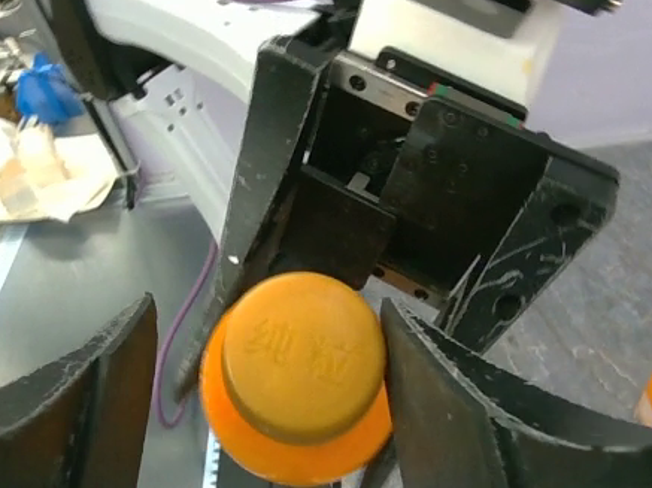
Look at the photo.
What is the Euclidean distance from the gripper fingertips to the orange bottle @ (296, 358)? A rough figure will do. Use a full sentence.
The orange bottle @ (296, 358) sits 2 centimeters from the gripper's fingertips.
